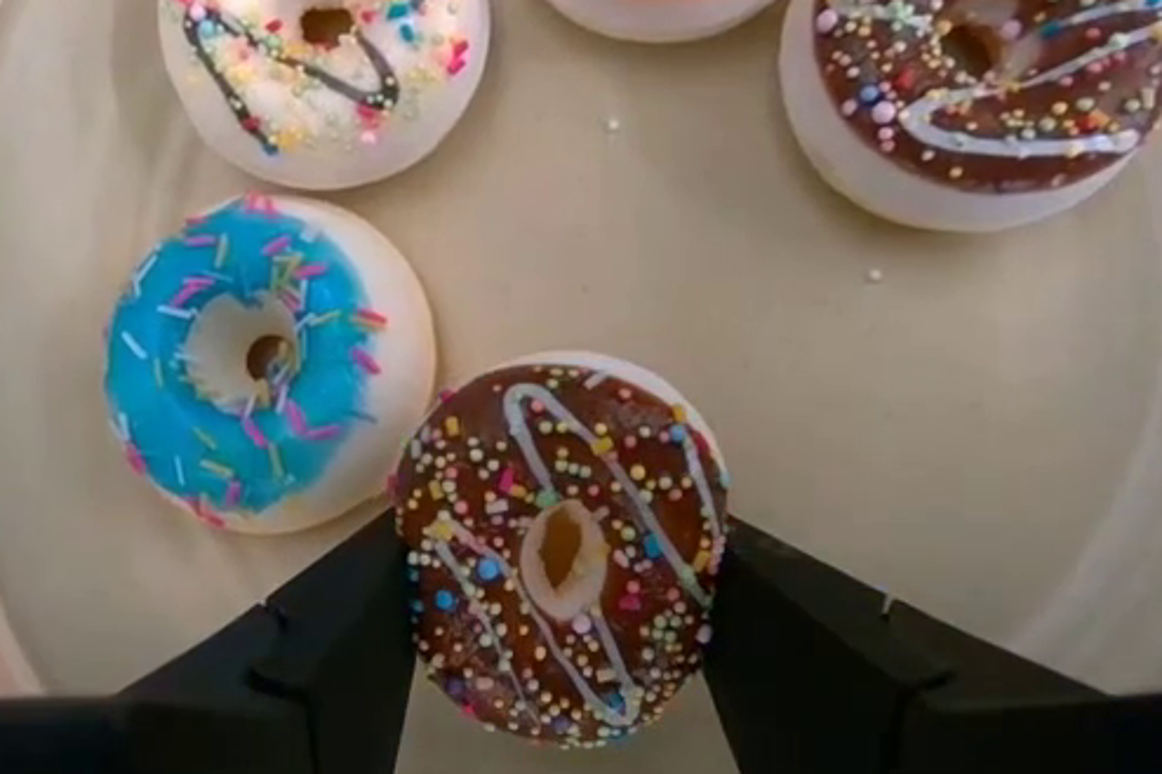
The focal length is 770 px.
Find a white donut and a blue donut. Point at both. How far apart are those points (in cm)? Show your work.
White donut: at (325, 111), depth ≈ 11.3 cm
Blue donut: at (231, 452), depth ≈ 10.7 cm
Difference in the image plane ≈ 5.2 cm
Depth difference = 11.3 − 10.7 = 0.6 cm
Distance = √(difference in the image plane² + depth difference²) = √(5.2² + 0.6²) = 5.2 cm
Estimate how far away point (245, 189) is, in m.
0.124
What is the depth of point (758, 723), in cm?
8.2
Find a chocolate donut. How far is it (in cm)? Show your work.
Location: (561, 471)
Opposite edges: (539, 355), (600, 743)
Apparent size = √((600 − 539)² + (743 − 355)²) = 393 px
Physical size ≈ 4.7 cm
Distance = focal length × physical size / apparent size = 770 × 4.7 / 393 = 9.2 cm
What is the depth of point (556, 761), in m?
0.108
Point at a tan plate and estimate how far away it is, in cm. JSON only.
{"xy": [970, 410], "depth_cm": 11.0}
